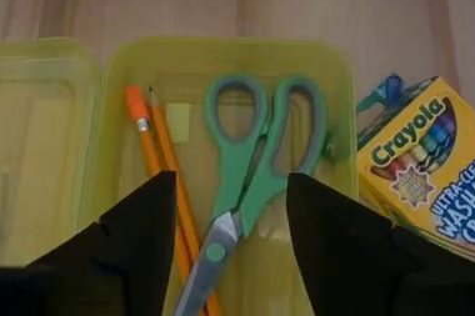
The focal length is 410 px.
Q1. A tray lid slides in from the camera's right side. Which is hidden last: the orange pencil at 136,104 or the green-handled scissors at 244,195?
A1. The orange pencil

Q2. Reading the image line by line, starting at the top like a page of text, which of the green-handled scissors at 244,195 or the orange pencil at 136,104 comes earlier?
A2. The orange pencil

Q3. If you cut the photo vertically between the orange pencil at 136,104 and the green-handled scissors at 244,195, would the green-handled scissors at 244,195 be on the right-hand piece?
A3. Yes

Q4. Panning which way, left or right, would bring the yellow case at 11,159 through the centre of the view before it exits?
A4. Left

